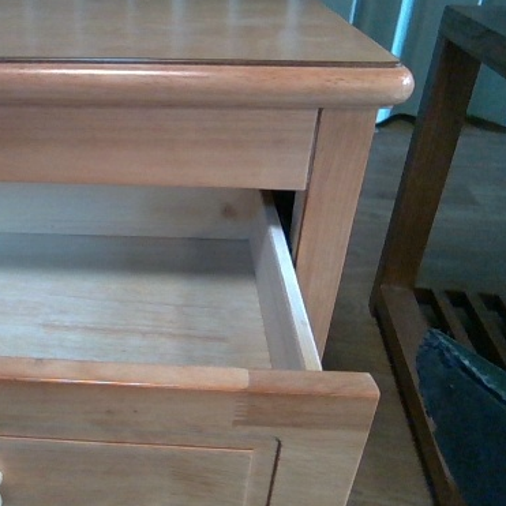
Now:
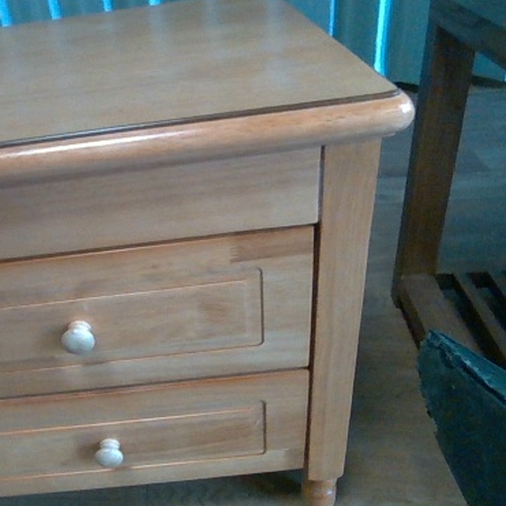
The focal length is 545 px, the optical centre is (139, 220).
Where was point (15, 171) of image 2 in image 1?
[18, 87]
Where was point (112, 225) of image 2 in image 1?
[104, 160]
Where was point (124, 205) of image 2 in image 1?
[119, 141]
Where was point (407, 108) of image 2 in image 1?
[407, 80]
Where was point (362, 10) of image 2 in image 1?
[379, 34]
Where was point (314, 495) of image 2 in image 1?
hidden
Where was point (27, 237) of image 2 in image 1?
[20, 161]
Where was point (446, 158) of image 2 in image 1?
[439, 174]
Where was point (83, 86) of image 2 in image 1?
[96, 29]
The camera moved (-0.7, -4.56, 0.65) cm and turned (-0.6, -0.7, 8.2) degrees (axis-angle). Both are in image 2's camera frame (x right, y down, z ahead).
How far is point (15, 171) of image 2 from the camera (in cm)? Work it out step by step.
In image 1: (18, 87)
Lens distortion: small
With the camera's turn undone = (18, 87) rotated by (0.6, 0.7, -8.2) degrees = (7, 100)
Shift in y = 100 - 171 = -71 px
Pixels from centre = 100 - 220 = -120 px
Depth = (focal length · move down - pixels from centre · move ahead) / shift = (545 · (-4.56) - (-120) · 0.65) / (-71) = (-2485.2 - (-78)) / (-71) = -2407.2 / (-71) = 33.9 cm
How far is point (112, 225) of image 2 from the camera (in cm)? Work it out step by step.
In image 1: (104, 160)
Lens distortion: small
With the camera's turn undone = (104, 160) rotated by (0.6, 0.7, -8.2) degrees = (102, 159)
Shift in y = 159 - 225 = -66 px
Pixels from centre = 159 - 220 = -61 px
Depth = (focal length · move down - pixels from centre · move ahead) / shift = (545 · (-4.56) - (-61) · 0.65) / (-66) = (-2485.2 - (-39.65)) / (-66) = -2445.55 / (-66) = 37.1 cm
